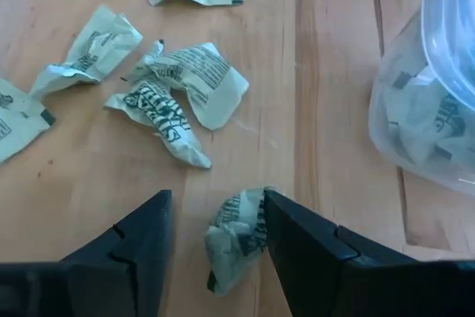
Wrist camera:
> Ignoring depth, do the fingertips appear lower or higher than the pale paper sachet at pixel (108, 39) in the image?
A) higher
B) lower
B
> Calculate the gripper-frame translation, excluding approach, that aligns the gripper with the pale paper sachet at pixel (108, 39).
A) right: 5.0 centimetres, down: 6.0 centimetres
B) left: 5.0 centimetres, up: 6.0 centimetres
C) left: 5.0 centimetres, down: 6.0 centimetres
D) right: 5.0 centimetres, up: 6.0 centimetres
B
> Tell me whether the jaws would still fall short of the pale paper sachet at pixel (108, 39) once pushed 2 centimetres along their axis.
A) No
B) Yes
B
